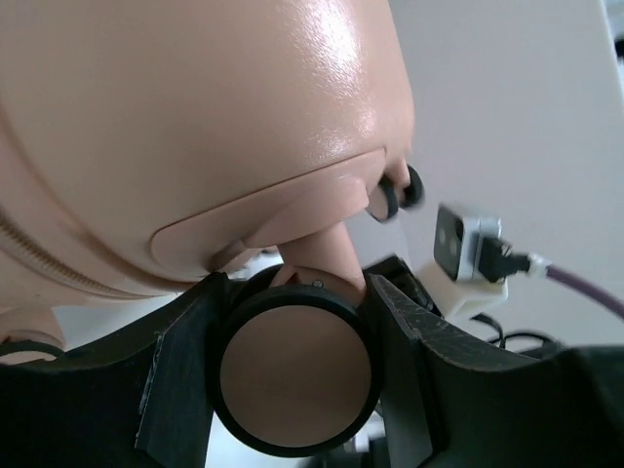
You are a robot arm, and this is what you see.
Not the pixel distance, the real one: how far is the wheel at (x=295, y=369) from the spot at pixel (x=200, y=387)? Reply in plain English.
The segment joining the wheel at (x=295, y=369) and the spot at pixel (x=200, y=387) has a length of 3.0 cm.
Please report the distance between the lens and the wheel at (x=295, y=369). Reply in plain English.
Along the camera's viewing axis, the wheel at (x=295, y=369) is 12.2 cm out.
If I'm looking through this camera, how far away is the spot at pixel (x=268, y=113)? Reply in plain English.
From the viewpoint of this photo, the spot at pixel (x=268, y=113) is 10.7 cm away.
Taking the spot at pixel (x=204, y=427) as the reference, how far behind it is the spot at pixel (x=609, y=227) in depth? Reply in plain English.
From the camera, the spot at pixel (x=609, y=227) is more distant than the spot at pixel (x=204, y=427) by 50.3 cm.
